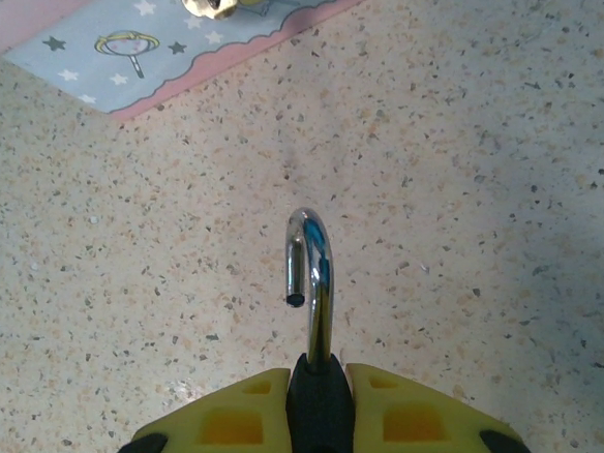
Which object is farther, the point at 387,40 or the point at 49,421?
the point at 49,421

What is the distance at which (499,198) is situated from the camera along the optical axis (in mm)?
138

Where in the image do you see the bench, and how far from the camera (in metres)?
(500, 192), 0.139 metres

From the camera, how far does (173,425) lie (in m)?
0.066

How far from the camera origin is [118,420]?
0.564 ft

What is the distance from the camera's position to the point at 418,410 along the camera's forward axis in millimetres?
70

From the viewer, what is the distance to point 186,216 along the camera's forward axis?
0.589ft

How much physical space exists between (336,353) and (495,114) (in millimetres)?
104

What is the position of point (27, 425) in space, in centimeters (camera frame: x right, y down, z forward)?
(-12.7, 9.2, 18.7)

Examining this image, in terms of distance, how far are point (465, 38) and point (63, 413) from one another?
0.232 meters

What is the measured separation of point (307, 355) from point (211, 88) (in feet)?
0.475

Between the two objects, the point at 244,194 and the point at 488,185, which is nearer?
the point at 488,185

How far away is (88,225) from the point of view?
0.197m

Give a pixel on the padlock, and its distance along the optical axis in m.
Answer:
(316, 284), 0.079 m

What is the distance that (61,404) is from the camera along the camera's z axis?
0.183 m

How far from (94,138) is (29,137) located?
4.6 cm

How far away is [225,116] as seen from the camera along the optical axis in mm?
183

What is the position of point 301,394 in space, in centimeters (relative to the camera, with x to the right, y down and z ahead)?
(0.0, 3.3, 7.7)

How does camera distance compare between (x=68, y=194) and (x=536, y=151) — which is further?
(x=68, y=194)
